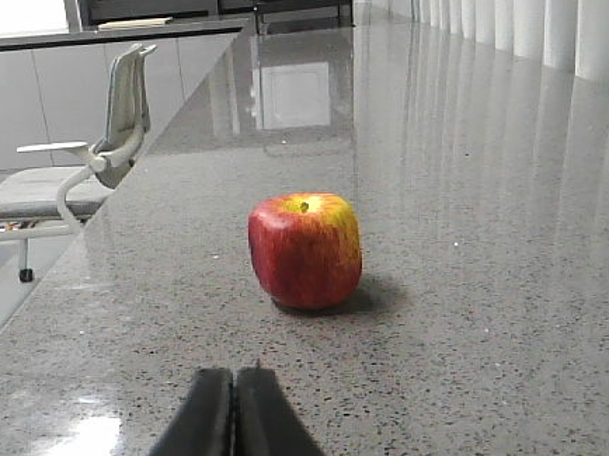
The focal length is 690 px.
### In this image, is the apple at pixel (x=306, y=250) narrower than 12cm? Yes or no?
yes

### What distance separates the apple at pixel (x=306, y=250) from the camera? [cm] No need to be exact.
41cm

